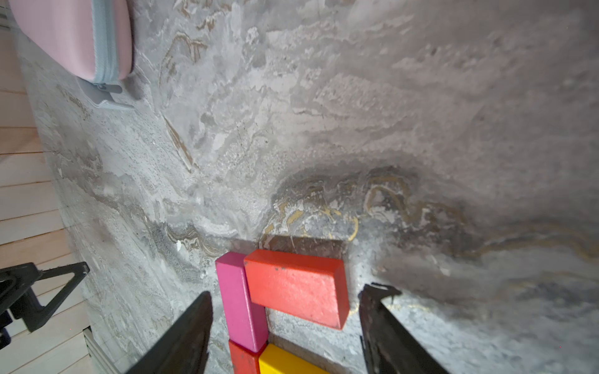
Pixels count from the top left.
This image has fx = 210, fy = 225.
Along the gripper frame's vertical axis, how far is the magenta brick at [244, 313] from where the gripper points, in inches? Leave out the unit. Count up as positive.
-2.2
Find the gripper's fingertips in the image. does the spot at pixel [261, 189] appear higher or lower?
higher
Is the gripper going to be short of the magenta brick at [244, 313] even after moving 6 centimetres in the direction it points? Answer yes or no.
no
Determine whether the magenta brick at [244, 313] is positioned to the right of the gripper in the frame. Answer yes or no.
no
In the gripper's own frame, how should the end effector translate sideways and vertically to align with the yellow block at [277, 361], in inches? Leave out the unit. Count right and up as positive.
[-0.3, -3.3]
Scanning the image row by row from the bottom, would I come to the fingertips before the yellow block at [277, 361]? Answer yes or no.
no
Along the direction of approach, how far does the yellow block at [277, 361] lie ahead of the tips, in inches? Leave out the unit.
0.7
